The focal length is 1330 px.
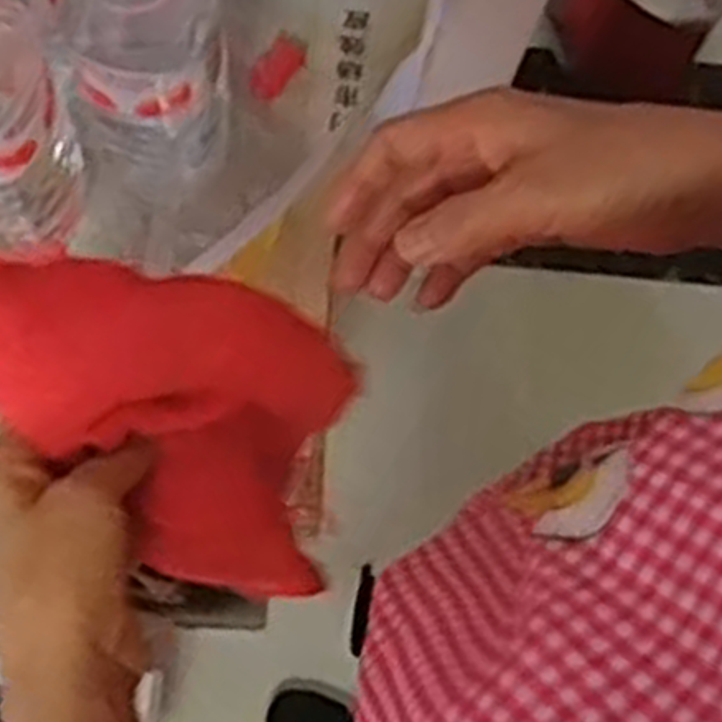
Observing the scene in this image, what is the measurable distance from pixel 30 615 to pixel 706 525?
221mm

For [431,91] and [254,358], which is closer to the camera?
[254,358]

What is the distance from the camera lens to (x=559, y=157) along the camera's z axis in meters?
0.46

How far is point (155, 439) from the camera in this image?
487mm

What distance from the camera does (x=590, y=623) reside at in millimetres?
294

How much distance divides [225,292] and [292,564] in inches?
4.23

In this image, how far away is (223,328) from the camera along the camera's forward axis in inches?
19.27

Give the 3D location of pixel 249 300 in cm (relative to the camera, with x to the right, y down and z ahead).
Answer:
(-4.2, -2.3, 50.3)

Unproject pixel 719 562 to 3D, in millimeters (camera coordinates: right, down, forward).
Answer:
(75, 42, 287)

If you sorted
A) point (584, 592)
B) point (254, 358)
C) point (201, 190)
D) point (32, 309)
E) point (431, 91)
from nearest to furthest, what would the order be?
point (584, 592), point (32, 309), point (254, 358), point (201, 190), point (431, 91)

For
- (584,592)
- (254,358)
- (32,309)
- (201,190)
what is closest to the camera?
(584,592)

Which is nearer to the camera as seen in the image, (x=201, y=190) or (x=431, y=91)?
(x=201, y=190)

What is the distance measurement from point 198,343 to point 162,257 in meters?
0.19

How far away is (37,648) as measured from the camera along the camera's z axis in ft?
1.35

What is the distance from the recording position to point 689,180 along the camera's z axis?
44.7cm

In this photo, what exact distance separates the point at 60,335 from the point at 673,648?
24.9 centimetres

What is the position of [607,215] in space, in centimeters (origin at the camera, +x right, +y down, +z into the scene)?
(8.3, -5.0, 45.2)

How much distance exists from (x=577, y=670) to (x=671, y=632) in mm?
21

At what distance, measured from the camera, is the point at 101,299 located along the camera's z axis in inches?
18.11

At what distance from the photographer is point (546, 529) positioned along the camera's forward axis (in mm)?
328

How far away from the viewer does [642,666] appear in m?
0.28

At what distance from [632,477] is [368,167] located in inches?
8.60
